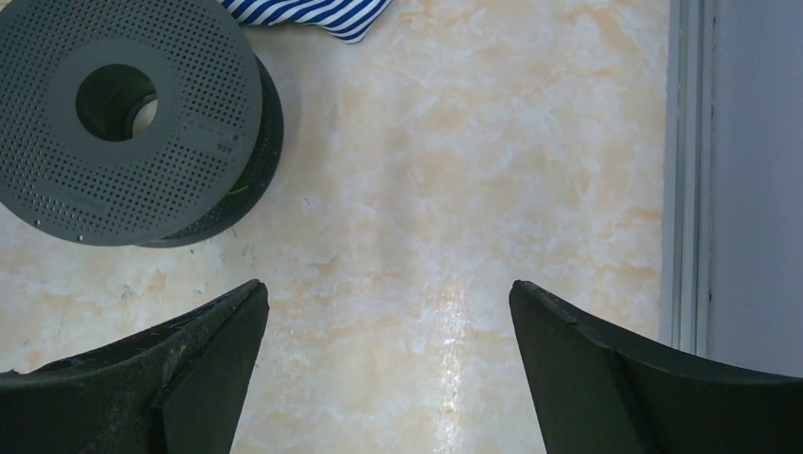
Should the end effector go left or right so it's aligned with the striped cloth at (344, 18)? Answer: Left
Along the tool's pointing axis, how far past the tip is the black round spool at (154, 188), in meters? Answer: 0.119 m
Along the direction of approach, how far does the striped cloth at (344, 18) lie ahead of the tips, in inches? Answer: 10.4 in
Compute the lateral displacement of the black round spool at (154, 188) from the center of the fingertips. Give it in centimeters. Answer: 16.3 cm to the left
